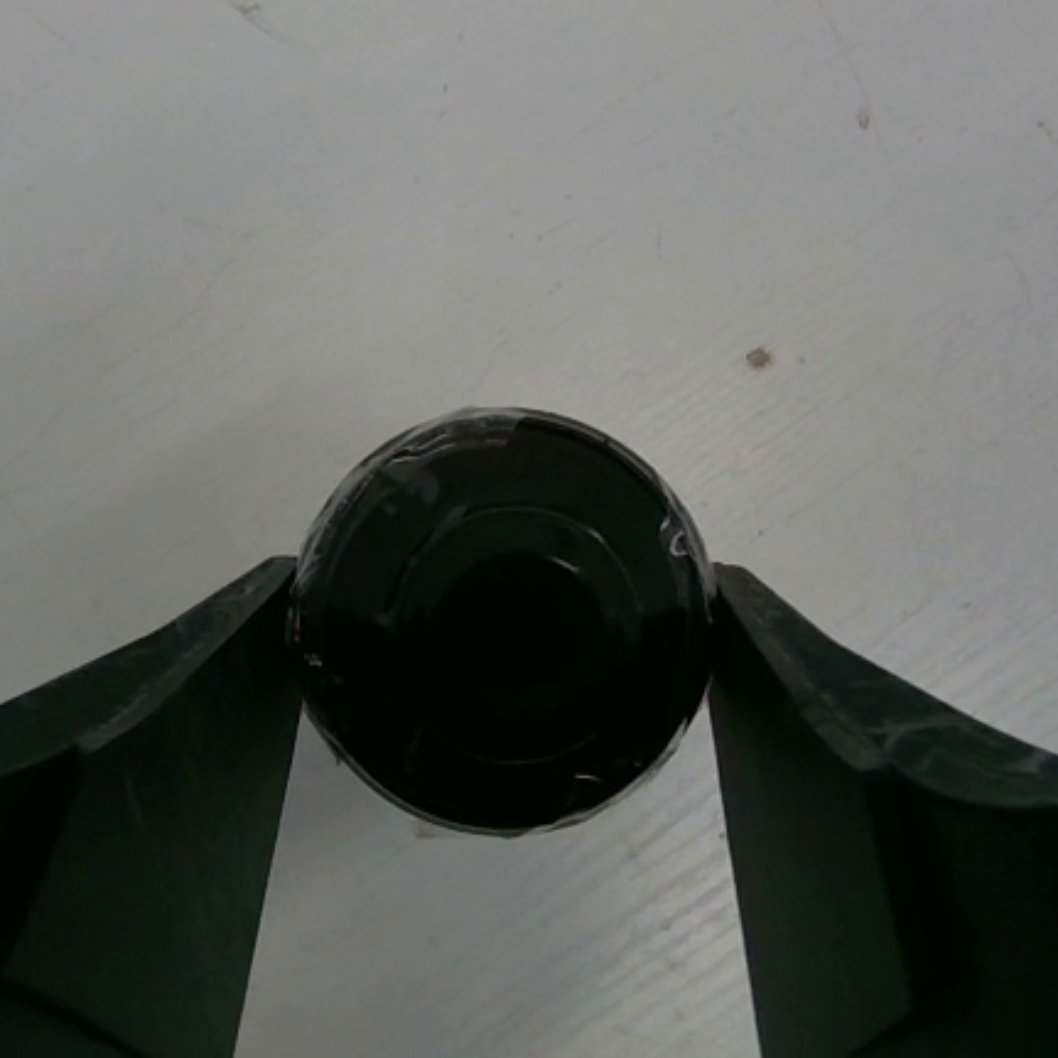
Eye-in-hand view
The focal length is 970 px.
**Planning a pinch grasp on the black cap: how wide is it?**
5.5 centimetres

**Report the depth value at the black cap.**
12.3 centimetres

